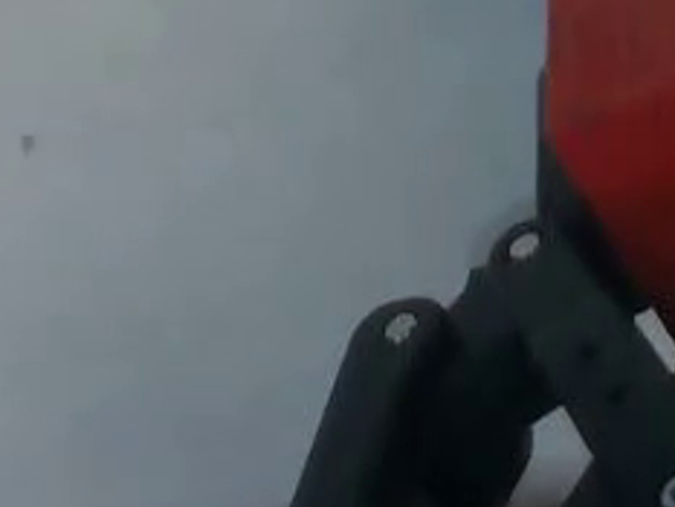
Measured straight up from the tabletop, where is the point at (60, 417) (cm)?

0.0 cm

